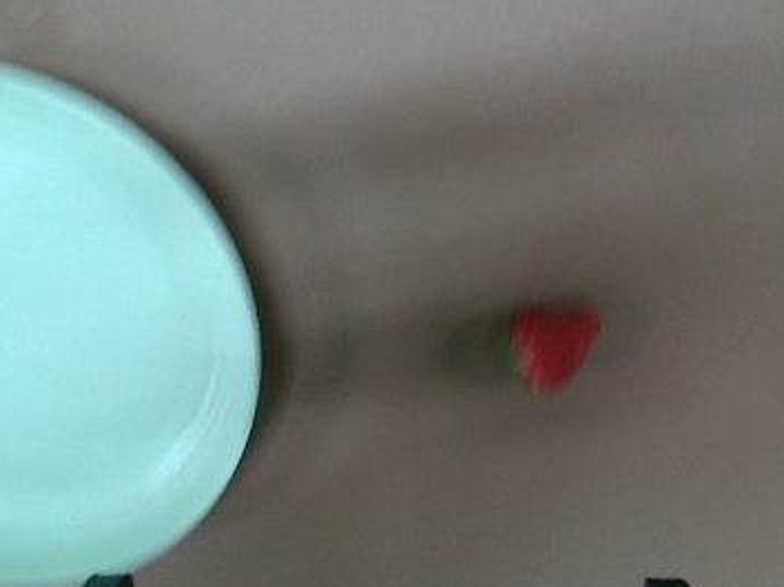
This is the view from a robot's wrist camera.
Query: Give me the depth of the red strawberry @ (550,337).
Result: It's 0.313 metres away.
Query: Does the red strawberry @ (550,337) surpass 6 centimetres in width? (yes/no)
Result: no
